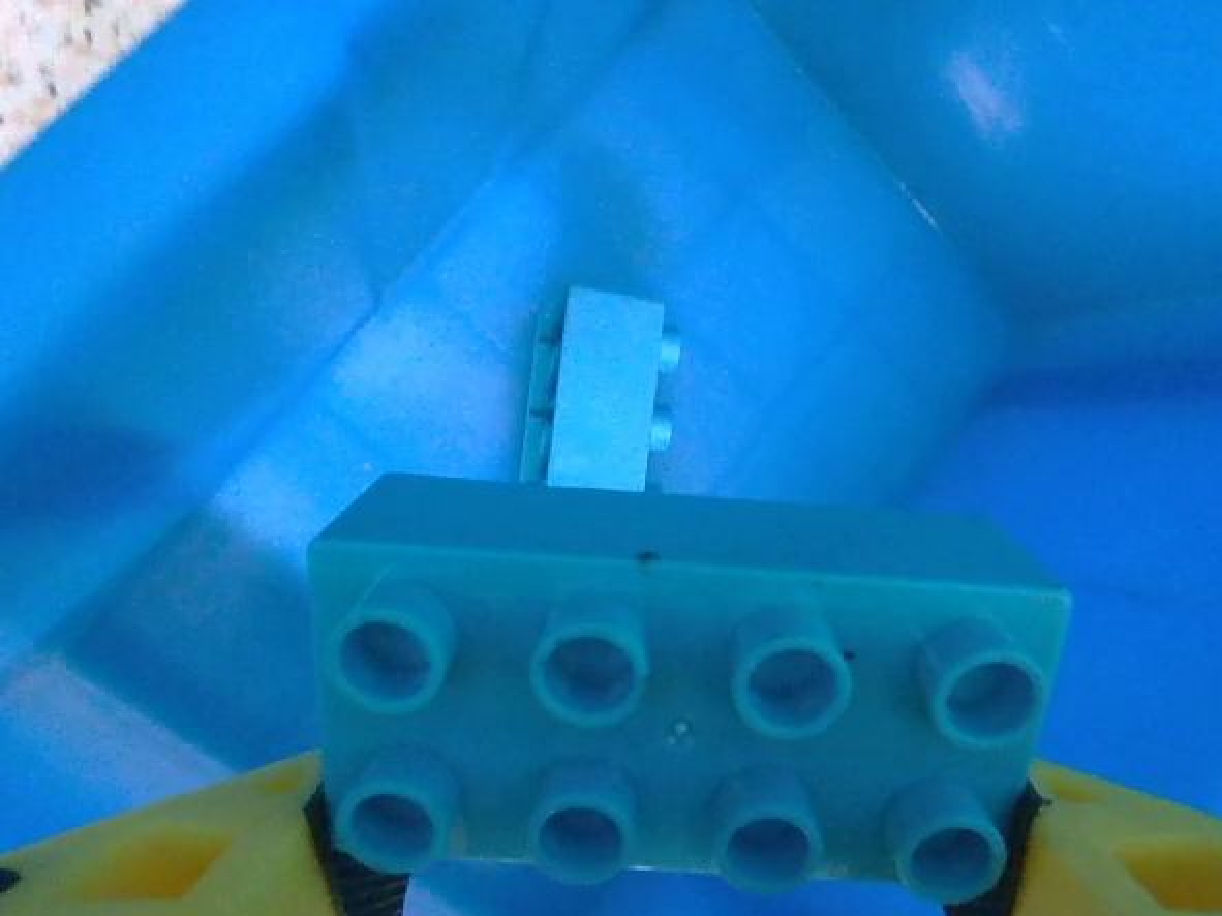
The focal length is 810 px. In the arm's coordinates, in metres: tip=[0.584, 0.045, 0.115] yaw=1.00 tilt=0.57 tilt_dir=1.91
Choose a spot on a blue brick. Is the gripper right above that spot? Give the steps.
Blue brick: at (683, 662)
Where the gripper would land: (672, 790)
Gap right in the picture ≈ -0.006 m
Gap up in the picture ≈ 0.020 m
Picture right, in the arm's axes = (cos(yaw), sin(yaw)) = (cos(1.00), sin(1.00)) = (0.540, 0.841)
Picture up, in the arm's axes = (-sin(yaw), cos(yaw)) = (-0.841, 0.540)
Move = gap right · picture right + gap up · picture up = -0.006 · (0.540, 0.841) + 0.020 · (-0.841, 0.540) = (-0.020, 0.006) m
New position = tip + move = (0.584, 0.045) + (-0.020, 0.006) = (0.564, 0.051) m
Distance to move = √((-0.020)² + 0.006²) = 0.021 m
Lined up (within 0.02 m)? 0.021 ≥ 0.02, so no
